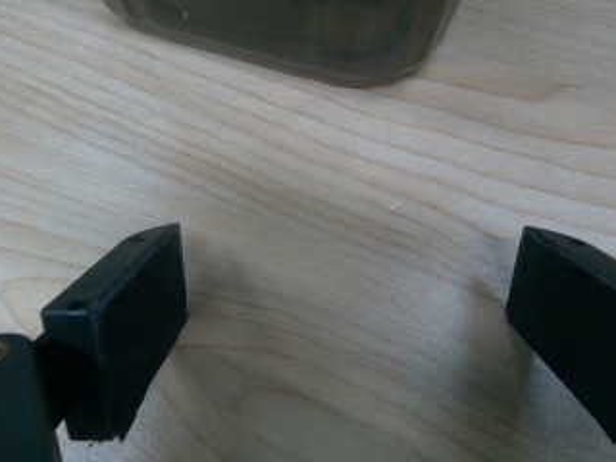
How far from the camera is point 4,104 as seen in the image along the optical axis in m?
0.134

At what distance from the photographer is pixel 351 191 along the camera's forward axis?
0.386ft

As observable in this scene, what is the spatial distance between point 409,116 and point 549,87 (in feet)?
0.161

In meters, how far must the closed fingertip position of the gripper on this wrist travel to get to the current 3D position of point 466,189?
0.041

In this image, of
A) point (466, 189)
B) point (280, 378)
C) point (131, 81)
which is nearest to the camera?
point (280, 378)

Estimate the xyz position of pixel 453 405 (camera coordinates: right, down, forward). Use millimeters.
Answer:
(32, 38, 92)

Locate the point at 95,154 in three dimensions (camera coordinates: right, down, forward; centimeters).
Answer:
(-6.4, -2.3, 12.4)

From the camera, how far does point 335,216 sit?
0.114 metres

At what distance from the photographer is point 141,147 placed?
0.126 metres

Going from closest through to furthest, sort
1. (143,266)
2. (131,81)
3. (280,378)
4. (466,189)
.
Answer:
(143,266) < (280,378) < (466,189) < (131,81)

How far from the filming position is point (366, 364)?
96 millimetres

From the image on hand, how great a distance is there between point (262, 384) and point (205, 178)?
5.9cm

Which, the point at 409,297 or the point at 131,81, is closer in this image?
the point at 409,297

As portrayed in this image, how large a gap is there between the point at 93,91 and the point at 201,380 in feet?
0.333

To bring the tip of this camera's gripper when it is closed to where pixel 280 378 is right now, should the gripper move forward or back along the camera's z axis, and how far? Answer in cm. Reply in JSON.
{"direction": "back", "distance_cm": 1.8}

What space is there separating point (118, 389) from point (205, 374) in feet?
0.106

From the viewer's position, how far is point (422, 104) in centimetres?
13.3

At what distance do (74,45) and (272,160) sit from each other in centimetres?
8.9

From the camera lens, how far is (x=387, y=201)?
0.116m

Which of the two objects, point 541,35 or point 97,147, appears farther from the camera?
point 541,35

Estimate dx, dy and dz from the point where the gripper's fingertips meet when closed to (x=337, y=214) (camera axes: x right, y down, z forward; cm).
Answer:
(0.0, -1.1, 0.2)

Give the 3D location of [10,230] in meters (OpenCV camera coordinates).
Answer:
(-0.081, 0.000, 0.112)

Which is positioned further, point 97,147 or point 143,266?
point 97,147

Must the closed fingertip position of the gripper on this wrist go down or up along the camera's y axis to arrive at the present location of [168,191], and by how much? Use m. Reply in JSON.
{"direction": "up", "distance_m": 0.018}

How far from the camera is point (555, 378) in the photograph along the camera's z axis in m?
0.094

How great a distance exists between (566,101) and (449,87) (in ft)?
0.122

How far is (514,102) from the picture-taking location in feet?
0.437
